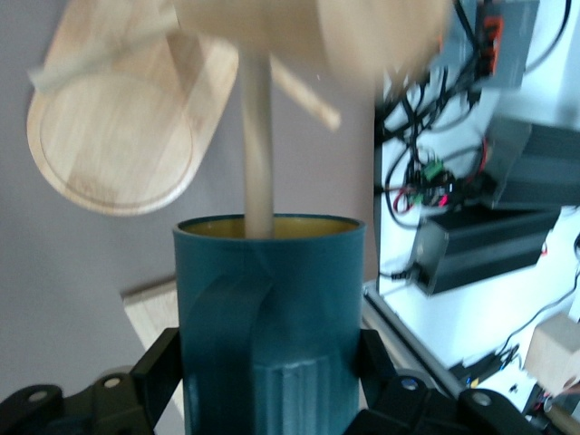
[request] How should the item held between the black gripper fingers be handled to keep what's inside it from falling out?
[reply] Keep it upright and move it slowly and steadily.
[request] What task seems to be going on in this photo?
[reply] A gripper seems to be grasping or moving a teal mug that has a wooden stick-like object standing in it.
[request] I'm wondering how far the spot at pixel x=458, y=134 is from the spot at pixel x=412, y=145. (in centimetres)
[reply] approximately 7.8 centimeters
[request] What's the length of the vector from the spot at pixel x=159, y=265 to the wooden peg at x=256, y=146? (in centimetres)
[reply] approximately 17.6 centimeters
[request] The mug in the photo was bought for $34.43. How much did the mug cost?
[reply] The mug cost $34.43.
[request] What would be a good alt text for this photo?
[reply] A close view from a gripper of a blue-green mug with wooden pieces around it and black electronics and cables off to the side.
